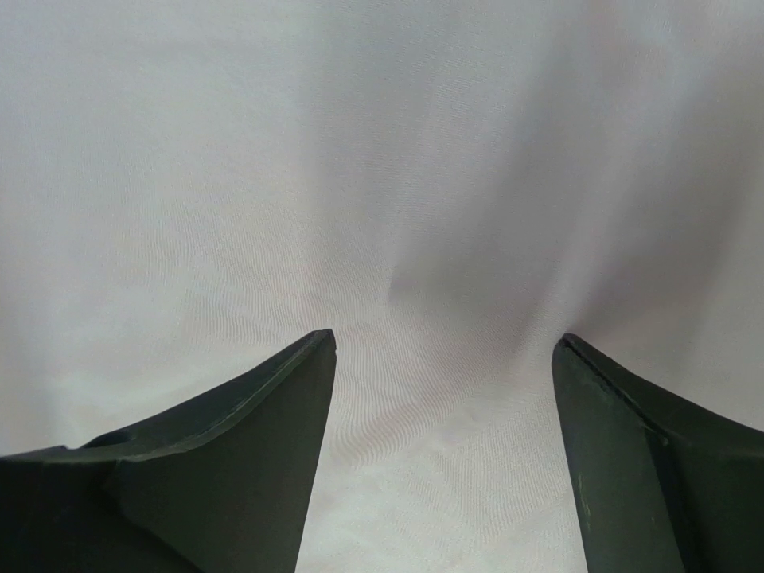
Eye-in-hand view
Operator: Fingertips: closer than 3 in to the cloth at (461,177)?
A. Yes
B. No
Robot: A. Yes
